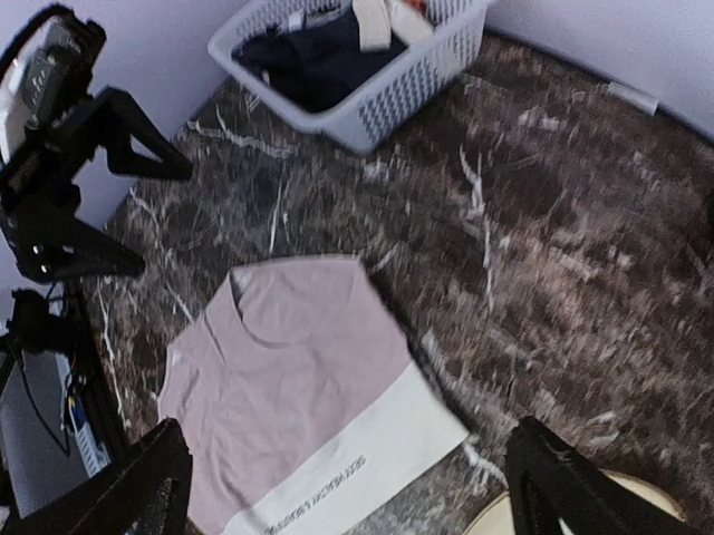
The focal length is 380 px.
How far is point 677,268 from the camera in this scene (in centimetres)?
23.8

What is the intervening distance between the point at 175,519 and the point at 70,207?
0.715 feet

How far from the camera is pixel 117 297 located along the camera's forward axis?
1.706 feet

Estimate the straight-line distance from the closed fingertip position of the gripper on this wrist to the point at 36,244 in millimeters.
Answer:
197

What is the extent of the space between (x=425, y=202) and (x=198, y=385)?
1.030 ft

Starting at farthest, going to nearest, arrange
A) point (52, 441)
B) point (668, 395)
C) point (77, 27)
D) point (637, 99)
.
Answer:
point (52, 441) > point (637, 99) > point (668, 395) > point (77, 27)

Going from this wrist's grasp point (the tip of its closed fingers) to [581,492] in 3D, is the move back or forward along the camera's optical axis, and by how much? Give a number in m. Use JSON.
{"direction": "back", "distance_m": 0.036}

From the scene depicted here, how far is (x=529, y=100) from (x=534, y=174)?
95 mm

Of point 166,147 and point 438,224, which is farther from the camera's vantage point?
point 438,224

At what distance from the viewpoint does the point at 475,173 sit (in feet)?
1.14

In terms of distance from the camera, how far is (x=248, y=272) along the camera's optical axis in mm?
419

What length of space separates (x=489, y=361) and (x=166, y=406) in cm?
36.3

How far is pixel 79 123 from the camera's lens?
182 millimetres

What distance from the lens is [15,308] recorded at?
404 millimetres

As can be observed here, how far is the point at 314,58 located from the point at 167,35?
0.34 m

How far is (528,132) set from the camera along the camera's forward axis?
0.34 m

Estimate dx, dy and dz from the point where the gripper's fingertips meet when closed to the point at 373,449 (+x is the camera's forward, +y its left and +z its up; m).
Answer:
(0.204, -0.022, -0.102)

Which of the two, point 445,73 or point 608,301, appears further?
point 445,73

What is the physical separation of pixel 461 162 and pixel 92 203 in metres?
0.64

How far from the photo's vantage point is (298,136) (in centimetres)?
46.6

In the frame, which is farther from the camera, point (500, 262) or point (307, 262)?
point (307, 262)

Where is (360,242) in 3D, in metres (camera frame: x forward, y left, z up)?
(0.373, -0.014, 0.025)

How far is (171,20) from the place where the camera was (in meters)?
0.52

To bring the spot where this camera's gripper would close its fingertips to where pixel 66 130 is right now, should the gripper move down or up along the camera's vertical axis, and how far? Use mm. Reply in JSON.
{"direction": "up", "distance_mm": 133}

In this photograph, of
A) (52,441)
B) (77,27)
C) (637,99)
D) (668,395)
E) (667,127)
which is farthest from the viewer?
(52,441)

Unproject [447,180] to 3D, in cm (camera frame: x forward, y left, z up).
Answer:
(35.8, -9.9, 8.6)

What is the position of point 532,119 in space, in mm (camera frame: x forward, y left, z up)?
(340, -191, 151)
